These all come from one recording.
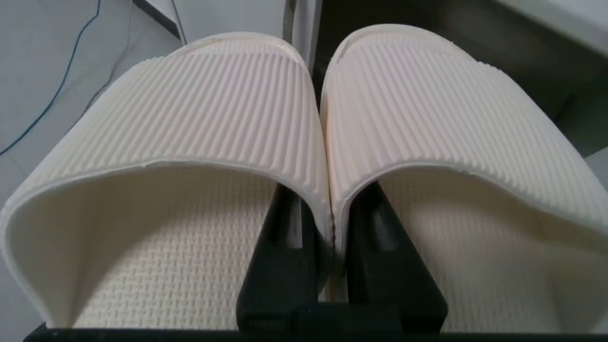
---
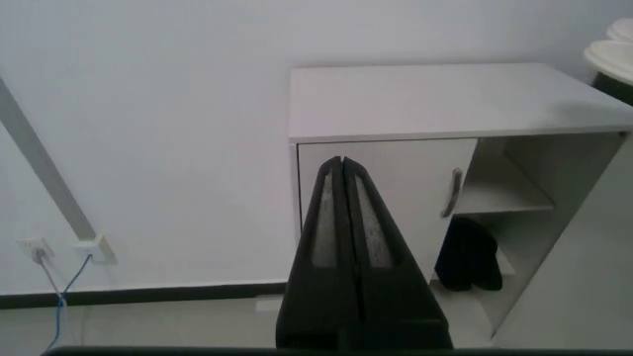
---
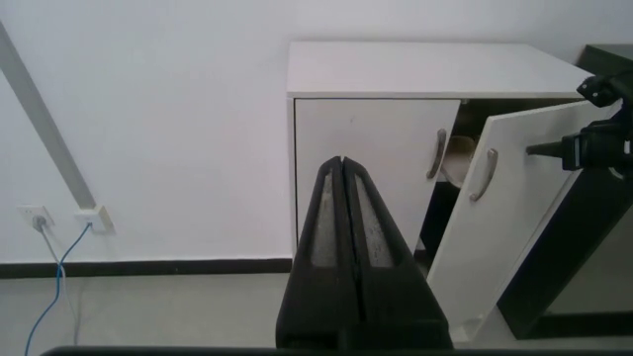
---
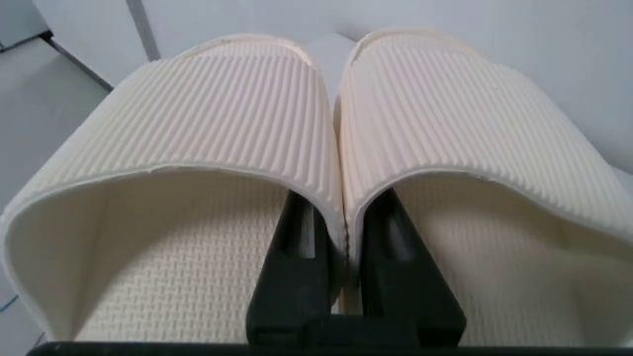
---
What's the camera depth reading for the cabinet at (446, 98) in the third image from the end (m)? 0.452 m
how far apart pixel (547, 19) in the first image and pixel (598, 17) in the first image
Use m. 0.041 m
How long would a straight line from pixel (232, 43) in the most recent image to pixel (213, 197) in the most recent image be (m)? 0.092 m
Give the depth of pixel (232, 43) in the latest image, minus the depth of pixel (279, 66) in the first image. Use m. 0.026 m
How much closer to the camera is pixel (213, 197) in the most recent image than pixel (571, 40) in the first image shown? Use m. 0.146 m
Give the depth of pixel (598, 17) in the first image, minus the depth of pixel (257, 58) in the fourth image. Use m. 0.138 m
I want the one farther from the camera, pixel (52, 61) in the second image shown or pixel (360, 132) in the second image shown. pixel (52, 61) in the second image shown
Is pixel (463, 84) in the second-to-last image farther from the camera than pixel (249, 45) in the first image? yes
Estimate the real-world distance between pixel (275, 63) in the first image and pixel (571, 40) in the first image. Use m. 0.360 m
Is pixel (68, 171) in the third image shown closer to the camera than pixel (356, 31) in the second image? no
